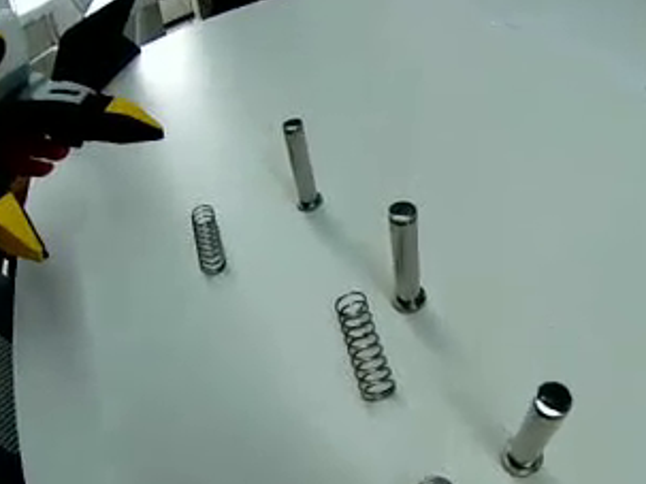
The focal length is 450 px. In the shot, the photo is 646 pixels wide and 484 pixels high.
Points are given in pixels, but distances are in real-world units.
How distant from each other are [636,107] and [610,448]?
1.067ft

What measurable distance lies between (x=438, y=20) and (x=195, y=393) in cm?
52.3

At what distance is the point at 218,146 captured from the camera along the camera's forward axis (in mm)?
368

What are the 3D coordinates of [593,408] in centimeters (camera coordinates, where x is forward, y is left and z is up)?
(15.7, -11.3, -7.0)

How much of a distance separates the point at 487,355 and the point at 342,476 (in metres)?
0.084

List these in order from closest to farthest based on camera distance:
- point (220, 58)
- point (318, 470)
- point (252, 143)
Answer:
point (318, 470), point (252, 143), point (220, 58)

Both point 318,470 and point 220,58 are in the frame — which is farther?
point 220,58

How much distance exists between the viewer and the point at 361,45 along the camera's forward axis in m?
0.483

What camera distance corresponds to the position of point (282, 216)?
0.933 feet

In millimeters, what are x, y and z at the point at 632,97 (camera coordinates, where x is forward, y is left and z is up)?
(341, -279, 152)

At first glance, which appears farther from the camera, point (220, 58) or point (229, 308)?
point (220, 58)

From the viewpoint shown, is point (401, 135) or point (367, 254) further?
point (401, 135)

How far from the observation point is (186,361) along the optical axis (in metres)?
0.221

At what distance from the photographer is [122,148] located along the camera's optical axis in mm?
418

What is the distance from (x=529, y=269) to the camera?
217mm

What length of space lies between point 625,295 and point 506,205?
0.090 m

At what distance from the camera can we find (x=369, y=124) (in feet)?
1.139

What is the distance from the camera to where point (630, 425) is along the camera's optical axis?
146 millimetres

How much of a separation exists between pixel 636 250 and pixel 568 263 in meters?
0.047

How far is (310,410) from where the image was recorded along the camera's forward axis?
0.188 m

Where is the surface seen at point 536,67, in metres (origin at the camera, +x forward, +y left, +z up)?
(0.396, -0.200, 0.185)

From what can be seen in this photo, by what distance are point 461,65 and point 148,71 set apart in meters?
0.435

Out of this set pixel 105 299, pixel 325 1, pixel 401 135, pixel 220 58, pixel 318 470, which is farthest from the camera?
pixel 325 1
